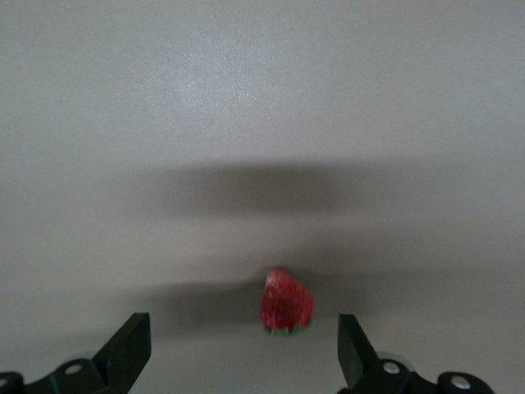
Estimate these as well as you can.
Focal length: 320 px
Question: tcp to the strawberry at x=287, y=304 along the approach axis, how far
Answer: About 1.2 cm.

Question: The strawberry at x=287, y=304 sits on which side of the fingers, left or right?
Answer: Right.

